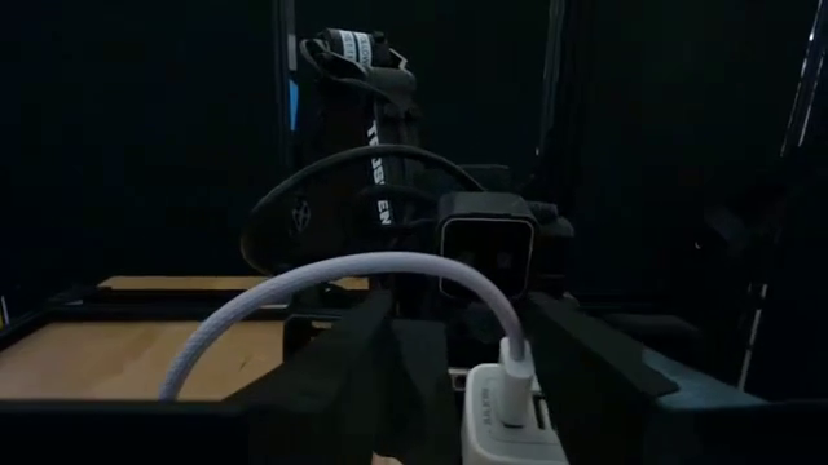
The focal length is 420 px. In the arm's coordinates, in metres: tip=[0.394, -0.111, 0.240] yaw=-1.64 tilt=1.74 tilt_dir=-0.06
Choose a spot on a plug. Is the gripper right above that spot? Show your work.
Plug: at (514, 355)
Where the gripper would land: below the picture
Offset right in the picture ≈ 0.015 m
Offset up in the picture ≈ -0.005 m (measured in the arm's xy plane; from this camera angle, the point appears above the landing spot)
Picture right, in the arm's axes = (cos(yaw), sin(yaw)) = (cos(-1.64), sin(-1.64)) = (-0.069, -0.998)
Picture up, in the arm's axes = (-sin(yaw), cos(yaw)) = (0.998, -0.069)
Move = offset right * picture right + offset up * picture up = 0.015 * (-0.069, -0.998) + (-0.005) * (0.998, -0.069) = (-0.006, -0.015) m
Goal = tip + move = (0.394, -0.111) + (-0.006, -0.015) = (0.388, -0.126) m
Distance to move = sqrt((-0.006)^2 + (-0.015)^2) = 0.016 m
Lined up (within 0.02 m)? 0.016 < 0.02, so yes
